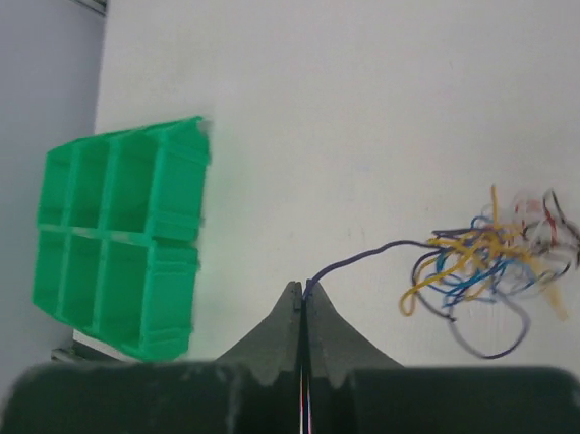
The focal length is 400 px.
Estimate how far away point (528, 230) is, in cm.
32.2
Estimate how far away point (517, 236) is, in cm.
32.7
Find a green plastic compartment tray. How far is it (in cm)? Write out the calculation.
Pixel: (119, 215)
Endpoints: (108, 343), (128, 131)
Size in pixels = sqrt((128 - 108)**2 + (343 - 131)**2) = 213 px
Physical size ~ 30.4 cm
Depth = focal length * physical size / size in pixels = 400 * 30.4 / 213 = 57.1 cm
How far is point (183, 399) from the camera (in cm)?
3.2
